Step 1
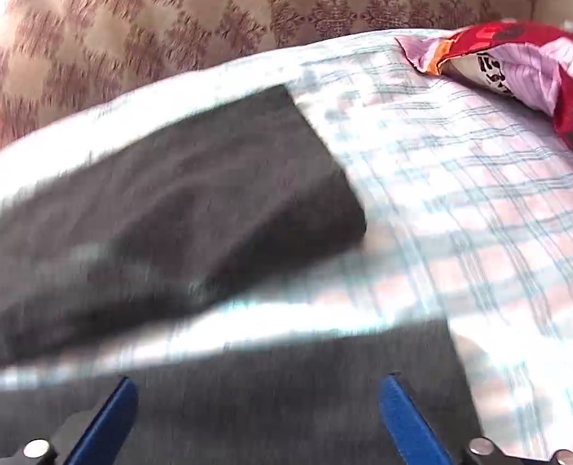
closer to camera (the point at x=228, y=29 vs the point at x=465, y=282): the point at x=465, y=282
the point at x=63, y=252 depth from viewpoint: 0.24 meters
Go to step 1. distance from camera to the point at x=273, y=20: 0.61 meters
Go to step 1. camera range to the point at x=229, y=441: 0.12 meters
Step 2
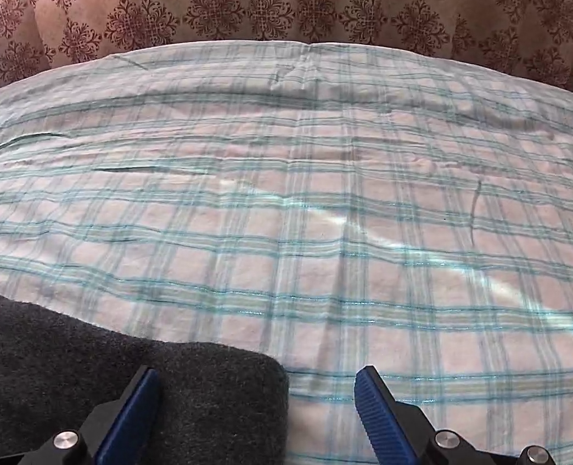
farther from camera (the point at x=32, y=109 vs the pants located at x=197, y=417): the point at x=32, y=109
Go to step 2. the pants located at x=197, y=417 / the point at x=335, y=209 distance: 0.13 meters
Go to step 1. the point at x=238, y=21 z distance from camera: 0.60 meters
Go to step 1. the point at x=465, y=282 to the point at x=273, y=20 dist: 0.66 meters
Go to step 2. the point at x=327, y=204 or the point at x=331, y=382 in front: the point at x=331, y=382
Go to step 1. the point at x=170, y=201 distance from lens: 0.21 meters
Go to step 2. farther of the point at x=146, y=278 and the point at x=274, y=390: the point at x=146, y=278
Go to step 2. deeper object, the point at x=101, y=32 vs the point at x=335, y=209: the point at x=101, y=32
